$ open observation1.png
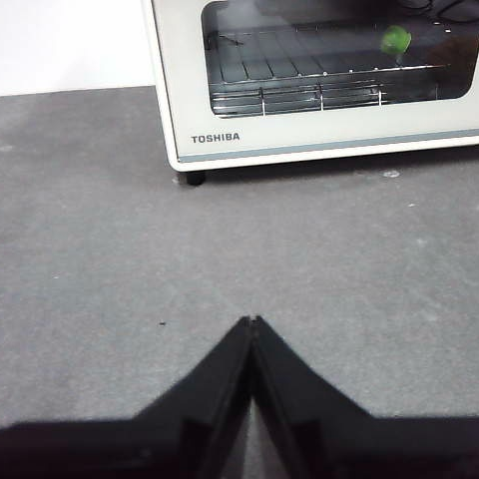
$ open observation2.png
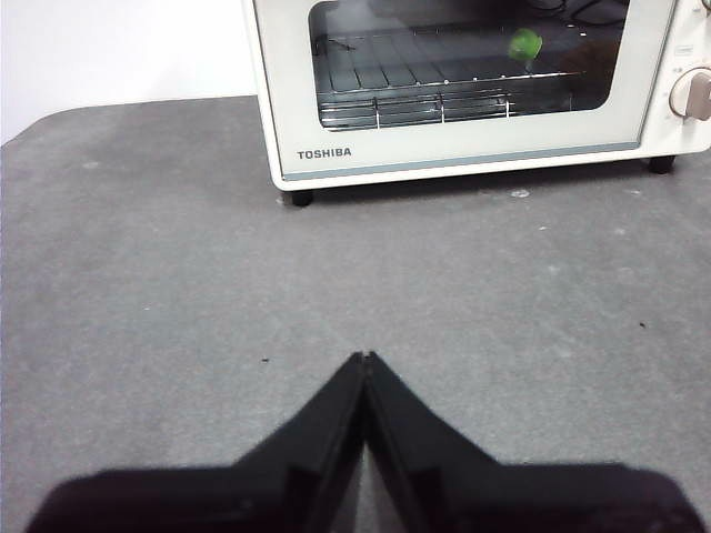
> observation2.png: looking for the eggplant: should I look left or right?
Right
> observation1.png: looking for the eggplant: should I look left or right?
Right
